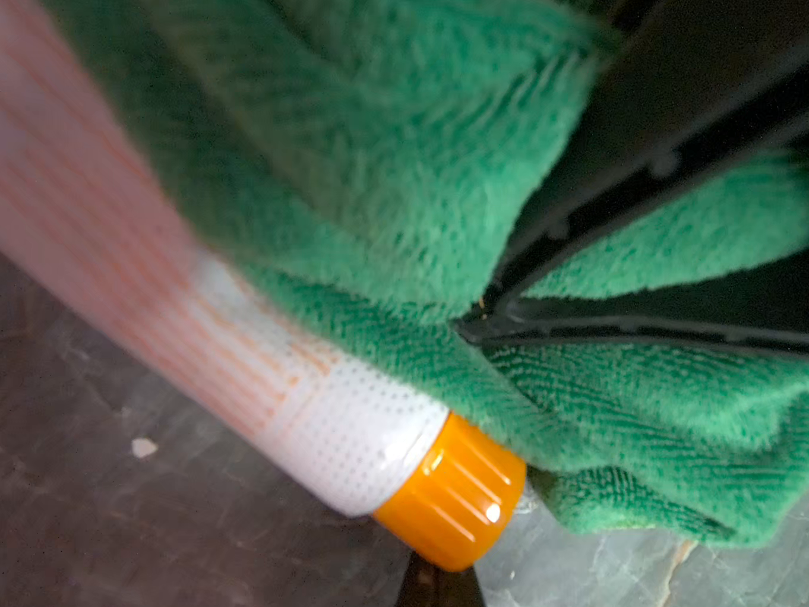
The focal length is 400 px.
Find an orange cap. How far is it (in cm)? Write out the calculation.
Pixel: (450, 509)
Edges: (418, 466), (501, 531)
Span in the image = √((501 - 418)² + (531 - 466)²) = 105 px
Real span ≈ 2.0 cm
Depth = focal length × real span / span in the image = 400 × 2.0 / 105 = 7.6 cm
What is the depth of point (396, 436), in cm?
6.9
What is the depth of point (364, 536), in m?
0.095
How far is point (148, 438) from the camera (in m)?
0.085
